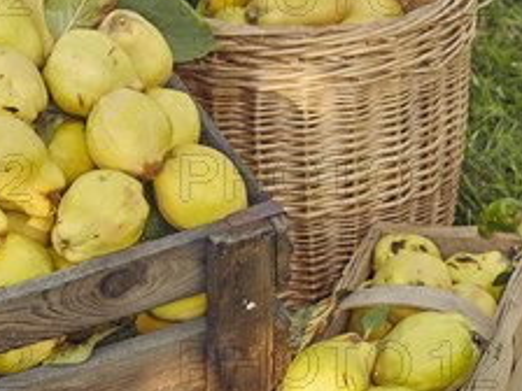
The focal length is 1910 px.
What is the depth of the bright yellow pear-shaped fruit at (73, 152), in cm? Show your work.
Edges: (62, 120), (76, 179)
Physical size ≈ 8.9 cm
Size in pixels = √((76 − 62)² + (179 − 120)²) = 61 px
Distance from the camera = focal length × physical size / size in pixels = 1910 × 8.9 / 61 = 278.7 cm
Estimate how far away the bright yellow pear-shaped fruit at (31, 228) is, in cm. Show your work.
Edges: (5, 212), (51, 226)
Physical size ≈ 7.0 cm
Size in pixels = √((51 − 5)² + (226 − 212)²) = 48 px
Distance from the camera = focal length × physical size / size in pixels = 1910 × 7.0 / 48 = 278.5 cm
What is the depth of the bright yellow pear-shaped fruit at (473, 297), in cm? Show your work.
Edges: (455, 284), (495, 314)
Physical size ≈ 7.7 cm
Size in pixels = √((495 − 455)² + (314 − 284)²) = 50 px
Distance from the camera = focal length × physical size / size in pixels = 1910 × 7.7 / 50 = 294.1 cm
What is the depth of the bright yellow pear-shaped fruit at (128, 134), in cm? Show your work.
Edges: (130, 88), (130, 176)
Physical size ≈ 12.6 cm
Size in pixels = 176 − 88 = 88 px
Distance from the camera = focal length × physical size / size in pixels = 1910 × 12.6 / 88 = 273.5 cm
